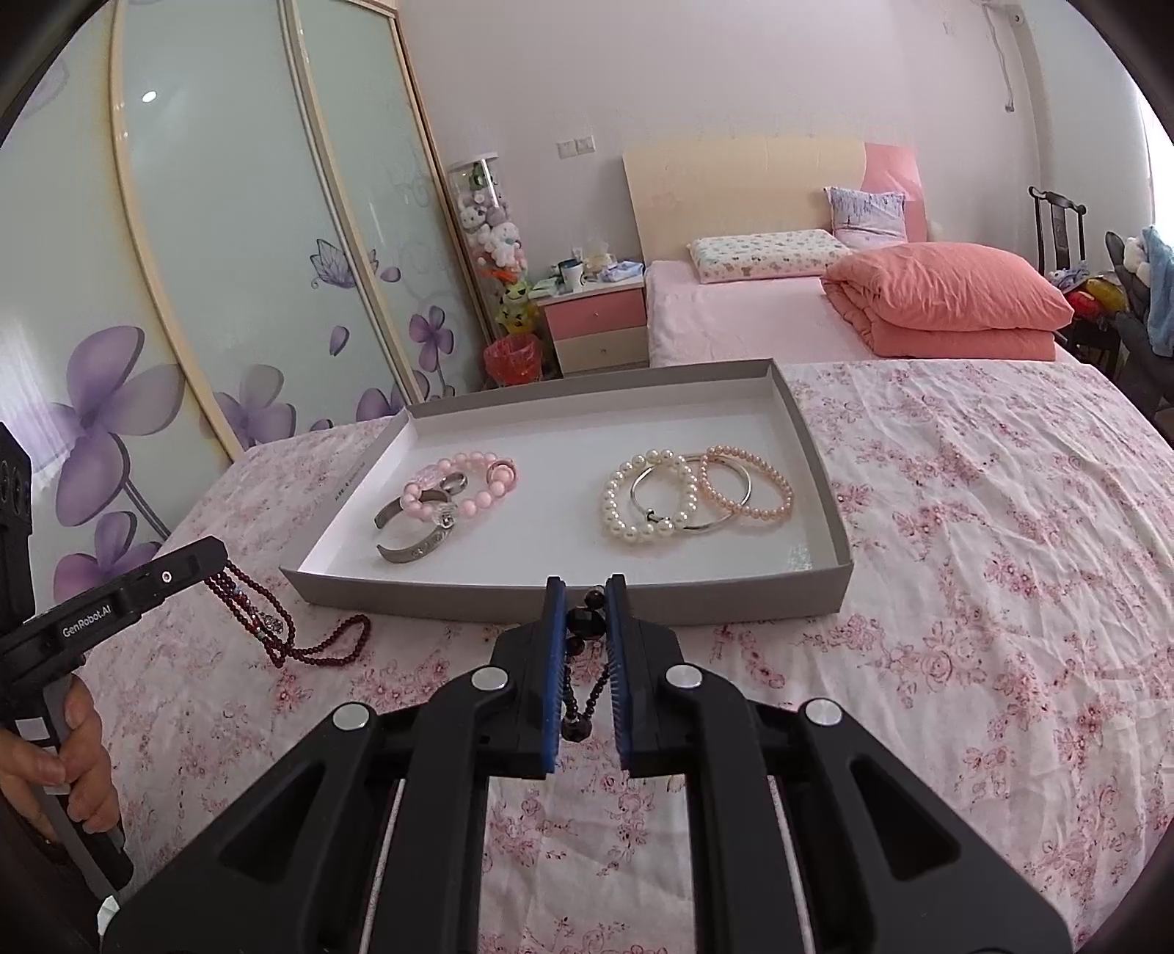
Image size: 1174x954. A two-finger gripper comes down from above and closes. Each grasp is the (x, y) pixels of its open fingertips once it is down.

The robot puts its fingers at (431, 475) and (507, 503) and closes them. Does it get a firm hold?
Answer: Yes

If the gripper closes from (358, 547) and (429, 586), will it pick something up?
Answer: No

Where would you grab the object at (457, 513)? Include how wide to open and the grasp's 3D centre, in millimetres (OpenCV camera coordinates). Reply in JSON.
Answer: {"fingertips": [[398, 520], [491, 521]], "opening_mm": 78, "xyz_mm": [-98, 30, 295]}

